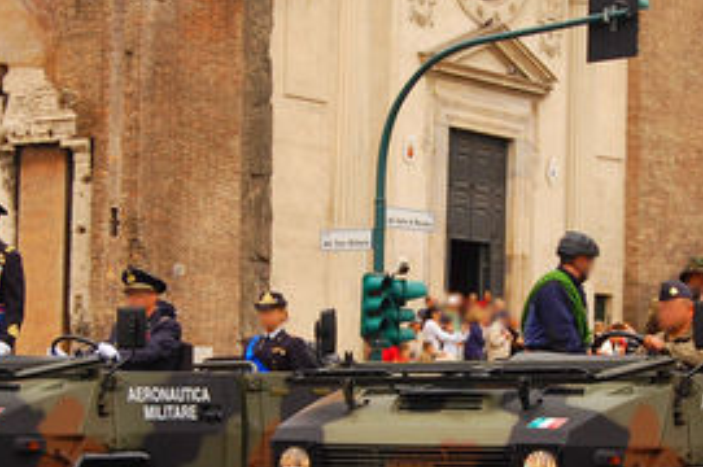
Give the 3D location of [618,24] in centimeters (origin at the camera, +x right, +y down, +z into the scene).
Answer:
(325, -254, 2749)

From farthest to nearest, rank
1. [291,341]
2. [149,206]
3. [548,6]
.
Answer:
1. [548,6]
2. [149,206]
3. [291,341]

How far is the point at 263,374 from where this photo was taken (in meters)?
15.0

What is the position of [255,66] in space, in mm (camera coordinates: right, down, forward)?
(-1458, -2539, 34385)

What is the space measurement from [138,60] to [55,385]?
19008 millimetres

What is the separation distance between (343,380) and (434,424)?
35.9 inches

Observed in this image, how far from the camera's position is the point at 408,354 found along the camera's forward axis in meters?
29.5

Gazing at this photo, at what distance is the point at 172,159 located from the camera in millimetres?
32617

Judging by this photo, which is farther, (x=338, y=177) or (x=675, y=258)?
(x=675, y=258)

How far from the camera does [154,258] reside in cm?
3195

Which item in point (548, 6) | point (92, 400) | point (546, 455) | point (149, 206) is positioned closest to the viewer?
point (546, 455)

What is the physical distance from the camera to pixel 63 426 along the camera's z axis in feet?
43.4

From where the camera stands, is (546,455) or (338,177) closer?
(546,455)

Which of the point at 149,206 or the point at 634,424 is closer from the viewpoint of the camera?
the point at 634,424

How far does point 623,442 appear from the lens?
10.9 m

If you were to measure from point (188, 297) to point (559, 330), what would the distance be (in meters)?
20.2

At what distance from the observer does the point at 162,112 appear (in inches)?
1277

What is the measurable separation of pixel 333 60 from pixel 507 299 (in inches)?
235

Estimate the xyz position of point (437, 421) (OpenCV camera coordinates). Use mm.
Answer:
(430, 945, 11297)

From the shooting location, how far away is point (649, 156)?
144ft

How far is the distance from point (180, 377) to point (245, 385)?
69 centimetres

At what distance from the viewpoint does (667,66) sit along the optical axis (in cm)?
4493

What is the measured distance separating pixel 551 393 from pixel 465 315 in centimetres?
2256
